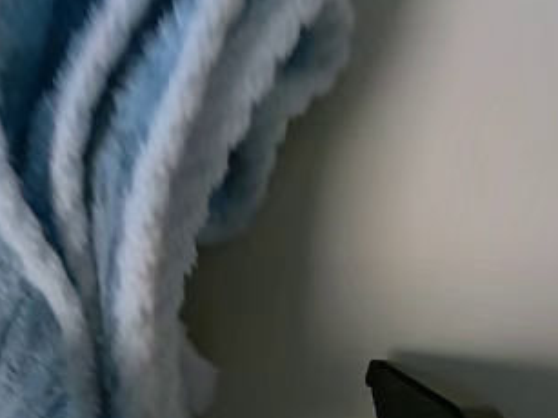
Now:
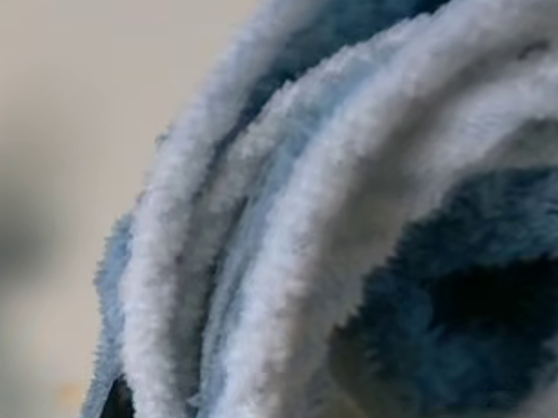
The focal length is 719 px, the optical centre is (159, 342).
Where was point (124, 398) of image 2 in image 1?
on the gripper
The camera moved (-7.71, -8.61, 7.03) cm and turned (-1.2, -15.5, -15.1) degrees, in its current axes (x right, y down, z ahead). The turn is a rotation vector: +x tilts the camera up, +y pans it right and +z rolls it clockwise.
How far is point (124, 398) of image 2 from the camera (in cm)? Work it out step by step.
In image 1: it moves with the camera, so can't triangulate
Estimated depth ~ 10.5 cm
